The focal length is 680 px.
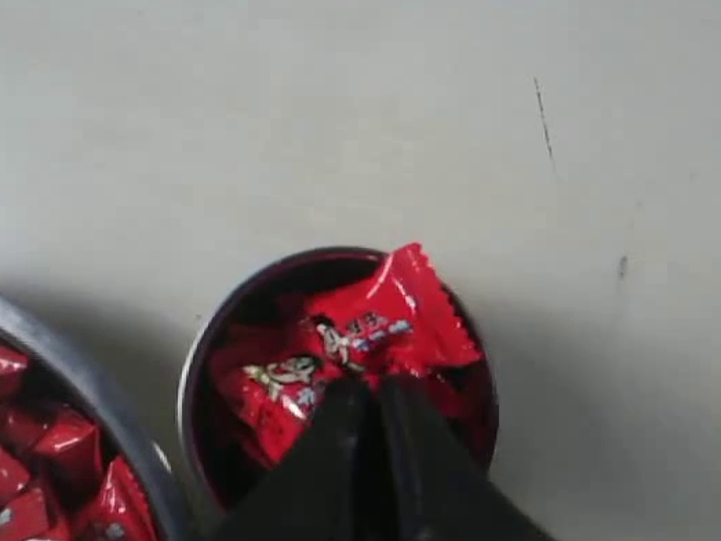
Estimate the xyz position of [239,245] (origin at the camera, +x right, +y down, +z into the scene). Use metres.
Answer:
(-0.040, -0.008, 0.223)

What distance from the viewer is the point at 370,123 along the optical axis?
231mm

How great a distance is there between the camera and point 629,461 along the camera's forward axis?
218 mm

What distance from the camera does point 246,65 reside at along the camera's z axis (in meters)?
0.23

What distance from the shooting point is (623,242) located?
0.23m

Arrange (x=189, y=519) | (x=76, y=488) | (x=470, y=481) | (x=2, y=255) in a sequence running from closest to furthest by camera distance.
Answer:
(x=470, y=481), (x=189, y=519), (x=76, y=488), (x=2, y=255)

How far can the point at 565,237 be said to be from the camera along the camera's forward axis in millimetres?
227

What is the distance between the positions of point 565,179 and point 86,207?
160 millimetres

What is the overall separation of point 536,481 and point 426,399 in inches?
5.08

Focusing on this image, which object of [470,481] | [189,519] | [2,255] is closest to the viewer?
[470,481]

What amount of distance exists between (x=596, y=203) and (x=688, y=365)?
0.199 ft

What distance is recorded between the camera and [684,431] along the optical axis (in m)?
0.22

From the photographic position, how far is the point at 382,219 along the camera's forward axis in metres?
0.23

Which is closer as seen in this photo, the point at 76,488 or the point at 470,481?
the point at 470,481

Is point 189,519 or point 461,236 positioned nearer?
point 189,519

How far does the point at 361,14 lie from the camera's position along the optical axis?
23.6 centimetres

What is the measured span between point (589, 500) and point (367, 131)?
5.47 inches

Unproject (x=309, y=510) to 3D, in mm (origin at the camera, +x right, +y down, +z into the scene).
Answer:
(-6, 26, 77)

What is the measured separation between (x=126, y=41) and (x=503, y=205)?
0.459 ft

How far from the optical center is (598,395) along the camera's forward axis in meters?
0.22

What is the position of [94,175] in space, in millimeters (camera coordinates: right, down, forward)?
(-87, -31, 225)

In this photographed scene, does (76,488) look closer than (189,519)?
No

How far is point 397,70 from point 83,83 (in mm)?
106
